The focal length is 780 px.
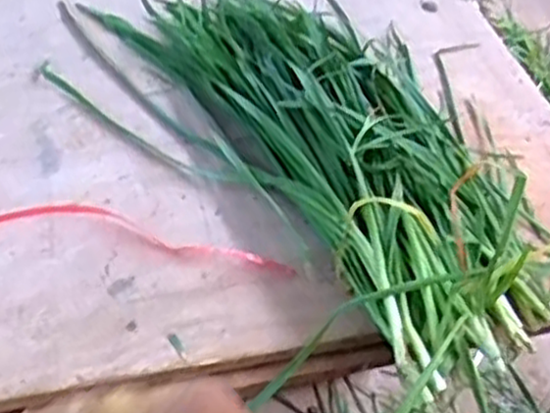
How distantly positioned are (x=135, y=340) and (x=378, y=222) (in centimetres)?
16.3

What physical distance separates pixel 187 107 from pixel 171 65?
0.186 ft

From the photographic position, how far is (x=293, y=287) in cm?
50.1

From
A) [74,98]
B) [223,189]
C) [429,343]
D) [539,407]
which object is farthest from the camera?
[539,407]

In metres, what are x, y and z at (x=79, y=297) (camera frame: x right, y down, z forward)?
(-0.120, 0.057, 0.491)

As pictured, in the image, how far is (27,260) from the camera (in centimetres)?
51.1

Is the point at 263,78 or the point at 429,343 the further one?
the point at 263,78

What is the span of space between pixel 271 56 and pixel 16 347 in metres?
0.31

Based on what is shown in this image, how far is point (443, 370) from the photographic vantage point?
1.426 feet

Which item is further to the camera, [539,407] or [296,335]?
[539,407]

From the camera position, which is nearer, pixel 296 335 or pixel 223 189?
pixel 296 335

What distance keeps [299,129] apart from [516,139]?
18.3 cm

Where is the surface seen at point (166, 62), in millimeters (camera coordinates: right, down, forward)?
(-90, -120, 662)

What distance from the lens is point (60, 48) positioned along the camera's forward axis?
680mm

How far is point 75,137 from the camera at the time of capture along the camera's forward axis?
0.60 meters

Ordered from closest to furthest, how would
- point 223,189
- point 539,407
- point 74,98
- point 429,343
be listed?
point 429,343, point 223,189, point 74,98, point 539,407

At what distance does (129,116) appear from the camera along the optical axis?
620 millimetres

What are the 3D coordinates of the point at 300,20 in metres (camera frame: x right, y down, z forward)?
(0.022, -0.159, 0.667)

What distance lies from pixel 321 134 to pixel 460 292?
0.15m

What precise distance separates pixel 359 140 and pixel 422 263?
10.0 cm

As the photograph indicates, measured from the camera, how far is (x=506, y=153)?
59.7 cm

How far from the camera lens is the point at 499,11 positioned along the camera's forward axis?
1464 millimetres

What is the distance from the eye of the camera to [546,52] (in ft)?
4.51
